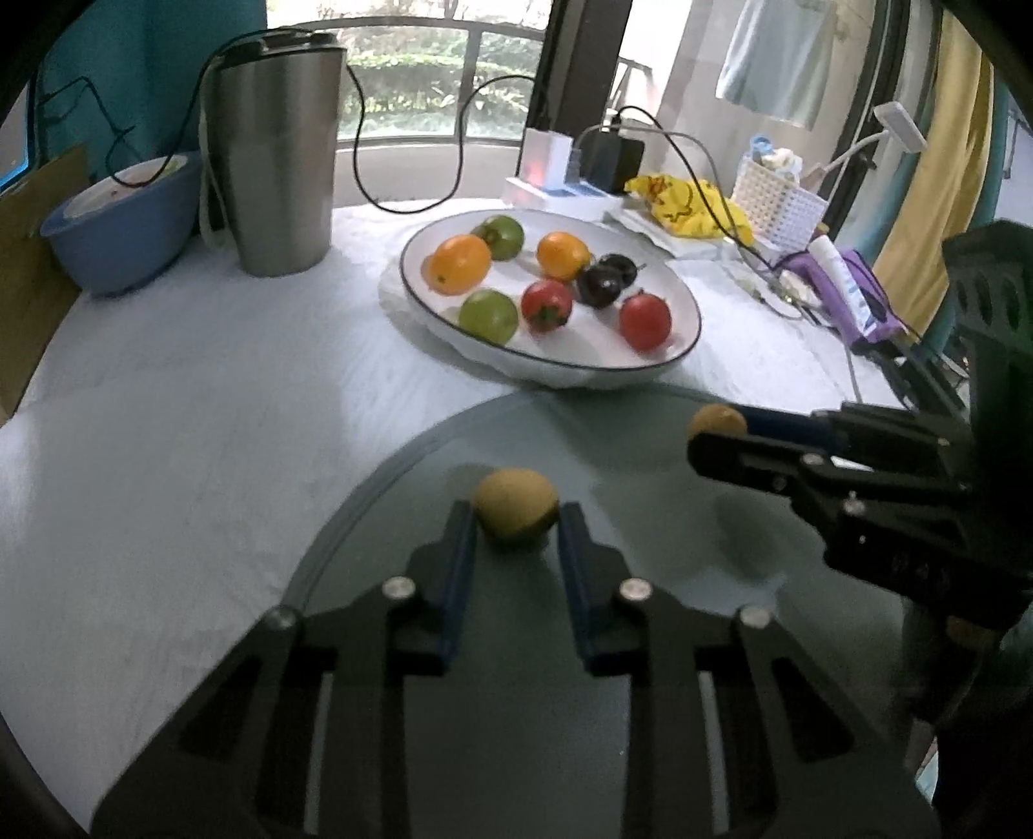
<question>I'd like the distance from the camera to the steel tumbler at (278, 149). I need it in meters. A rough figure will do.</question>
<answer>It's 0.16 meters away.</answer>
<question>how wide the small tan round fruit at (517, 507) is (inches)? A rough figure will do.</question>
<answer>Looks like 1 inch.</answer>
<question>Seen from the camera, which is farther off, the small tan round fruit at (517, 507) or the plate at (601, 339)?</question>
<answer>My answer is the plate.</answer>
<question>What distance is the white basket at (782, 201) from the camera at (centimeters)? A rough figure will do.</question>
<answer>33 centimeters, roughly.</answer>
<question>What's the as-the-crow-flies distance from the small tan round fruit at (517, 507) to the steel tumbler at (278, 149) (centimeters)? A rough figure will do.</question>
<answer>I'd say 23 centimeters.</answer>
